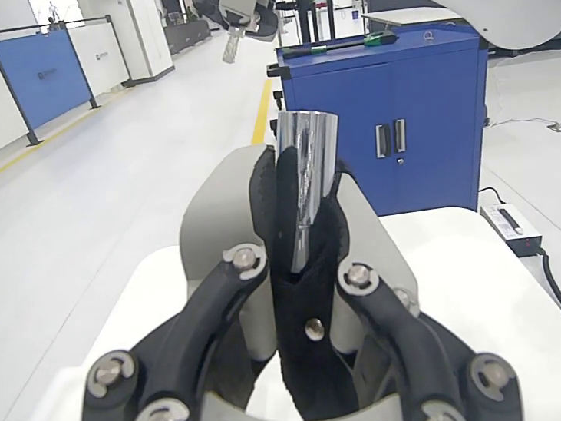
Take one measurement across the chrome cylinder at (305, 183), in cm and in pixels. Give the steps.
True size: about 4.8 cm
Edges: (303, 268), (308, 111)
Apparent size = sqrt((308 - 303)^2 + (268 - 111)^2) = 157 px
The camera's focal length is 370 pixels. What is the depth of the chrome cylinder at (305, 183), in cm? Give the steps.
Depth = focal length * true size / apparent size = 370 * 4.8 / 157 = 11.3 cm
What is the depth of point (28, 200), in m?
2.567
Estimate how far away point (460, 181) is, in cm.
127.0
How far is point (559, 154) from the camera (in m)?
2.088
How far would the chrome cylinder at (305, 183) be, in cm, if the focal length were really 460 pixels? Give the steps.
Depth = focal length * true size / apparent size = 460 * 4.8 / 157 = 14.1 cm
